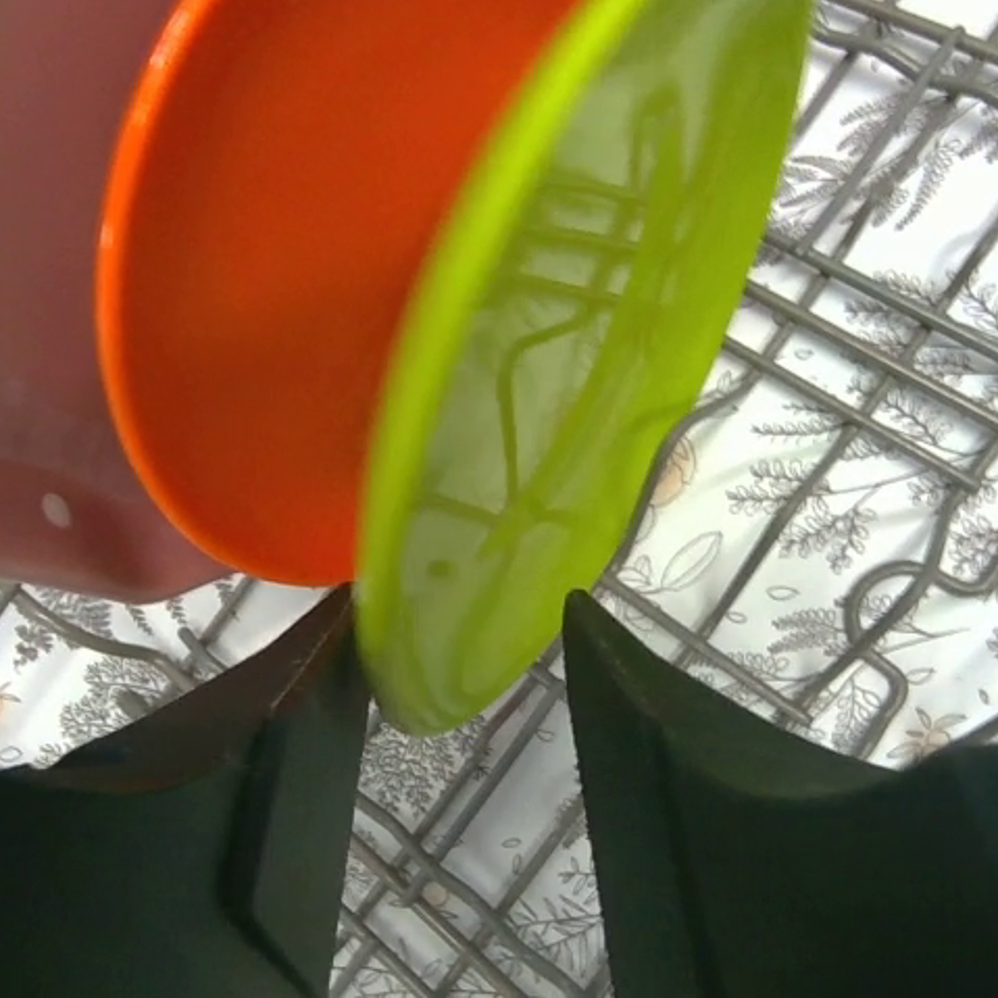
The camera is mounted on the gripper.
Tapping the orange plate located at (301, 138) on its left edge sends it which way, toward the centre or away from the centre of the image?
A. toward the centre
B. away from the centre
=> A. toward the centre
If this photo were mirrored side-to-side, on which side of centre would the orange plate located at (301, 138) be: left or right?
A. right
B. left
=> A. right
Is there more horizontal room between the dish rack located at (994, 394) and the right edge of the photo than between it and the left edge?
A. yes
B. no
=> B. no
